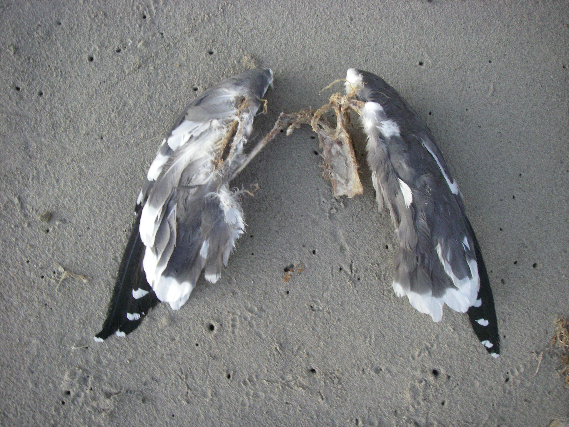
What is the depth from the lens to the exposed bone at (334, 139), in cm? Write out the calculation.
Edge pixels: (337, 93), (336, 197)
Real size across the view ≈ 14.1 cm
Size in the image = √((337 - 336)² + (197 - 93)²) = 104 px
Focal length ≈ 620 px
Depth = focal length × real size / size in the image = 620 × 14.1 / 104 = 84.1 cm
